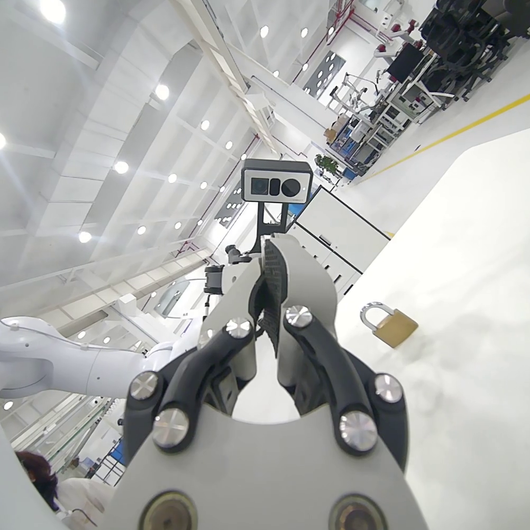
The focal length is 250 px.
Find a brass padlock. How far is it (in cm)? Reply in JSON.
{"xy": [395, 326], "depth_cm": 30.0}
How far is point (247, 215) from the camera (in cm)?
594.3
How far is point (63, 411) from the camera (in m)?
4.554
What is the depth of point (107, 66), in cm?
280.1
